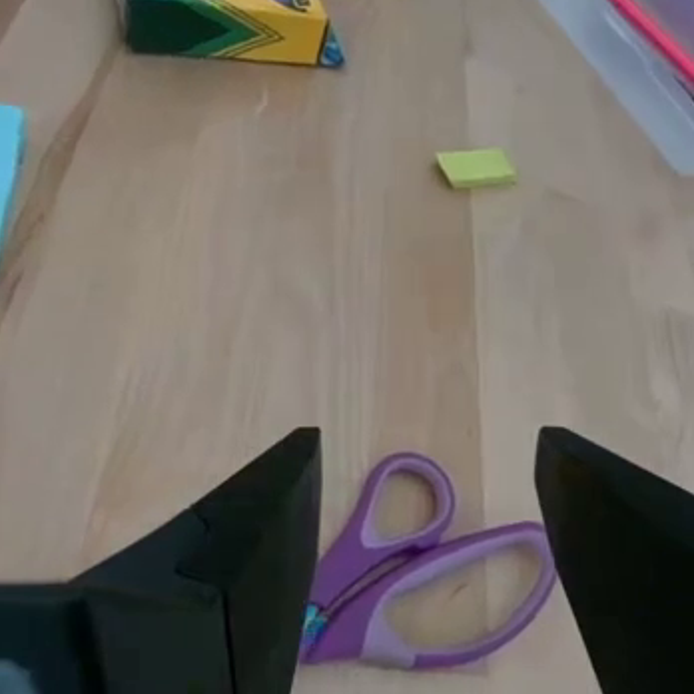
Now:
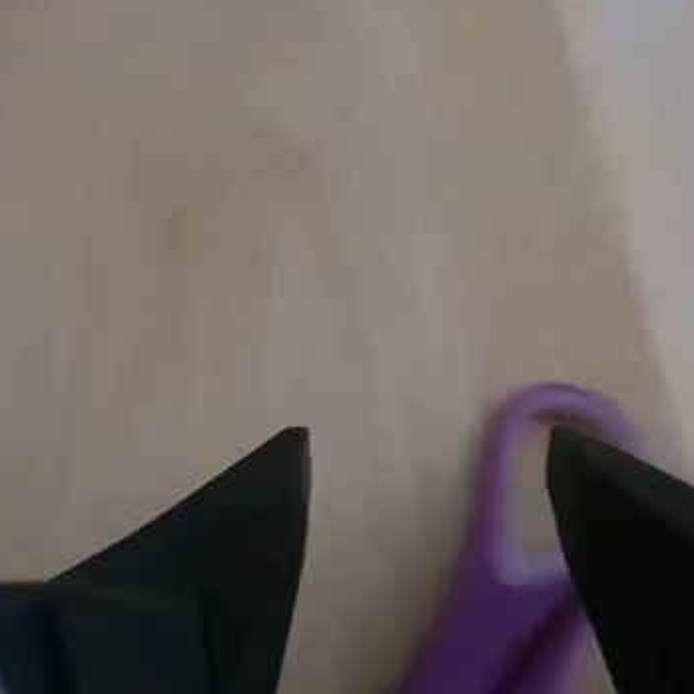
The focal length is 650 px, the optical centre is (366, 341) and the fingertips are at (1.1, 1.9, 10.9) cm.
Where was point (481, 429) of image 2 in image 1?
[367, 474]
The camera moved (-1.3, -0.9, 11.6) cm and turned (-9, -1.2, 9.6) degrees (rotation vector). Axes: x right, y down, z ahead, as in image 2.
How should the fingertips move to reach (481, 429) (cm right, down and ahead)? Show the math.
Match in image 1: (367, 474)
Lens distortion: small
With the camera's turn undone = (367, 474) rotated by (9, 1.2, -9.6) degrees = (394, 368)
Parallax in x = 394 − 481 = -87 px
Pixels from centre = 394 − 366 = 28 px
Depth = (focal length × move right − pixels from centre × move ahead) / parallax = (650 × (-1.3) − 28 × 11.6) / (-87) = (-845 − 324.8) / (-87) = -1169.8 / (-87) = 13.4 cm
Right of the camera = (x − centre x) × depth / focal length = (481 − 366) × 13.4 / 650 = 2.4 cm
Down from the camera = (y − centre y) × depth / focal length = (429 − 341) × 13.4 / 650 = 1.8 cm
Offset = (right, down, depth) − fingertips = (2.4, 1.8, 13.4) − (1.1, 1.9, 10.9) = (1.3, -0.1, 2.5) cm
Would closing now pinch that exact spot? no
